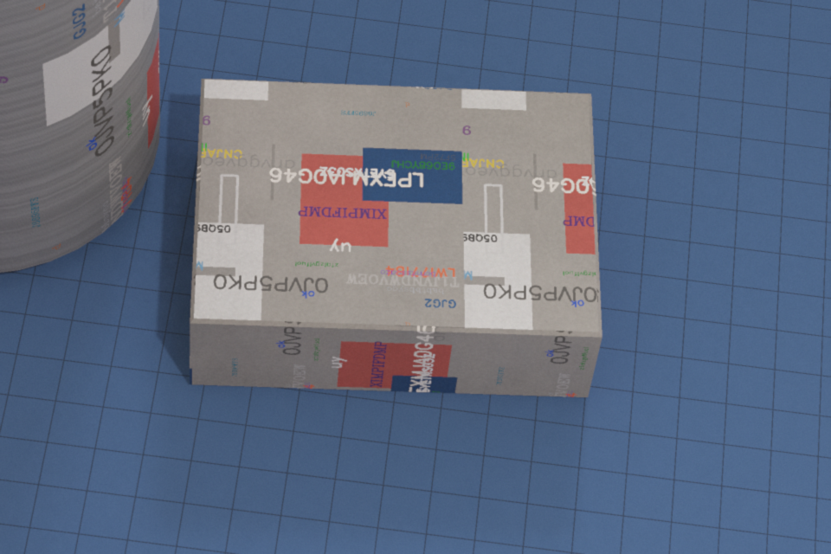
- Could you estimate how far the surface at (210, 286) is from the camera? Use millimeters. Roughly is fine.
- I'd estimate 608 mm.
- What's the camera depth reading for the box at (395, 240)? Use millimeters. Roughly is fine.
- Approximately 618 mm.
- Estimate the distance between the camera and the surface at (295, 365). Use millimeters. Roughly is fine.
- Approximately 619 mm.
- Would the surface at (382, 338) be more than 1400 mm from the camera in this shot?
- no
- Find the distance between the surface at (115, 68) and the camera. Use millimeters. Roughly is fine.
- I'd estimate 595 mm.
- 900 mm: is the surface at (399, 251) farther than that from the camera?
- no
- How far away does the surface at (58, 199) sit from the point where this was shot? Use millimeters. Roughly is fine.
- About 616 mm from the camera.
